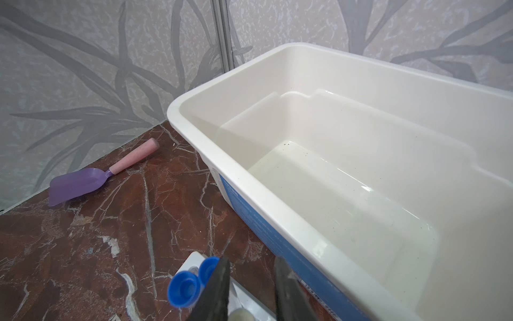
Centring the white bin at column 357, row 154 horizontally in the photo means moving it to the left.
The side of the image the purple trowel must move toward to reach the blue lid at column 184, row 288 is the right.
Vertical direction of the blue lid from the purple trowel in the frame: down
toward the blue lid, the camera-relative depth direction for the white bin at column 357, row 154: closer
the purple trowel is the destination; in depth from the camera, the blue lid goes farther
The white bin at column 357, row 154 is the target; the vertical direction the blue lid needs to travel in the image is up.
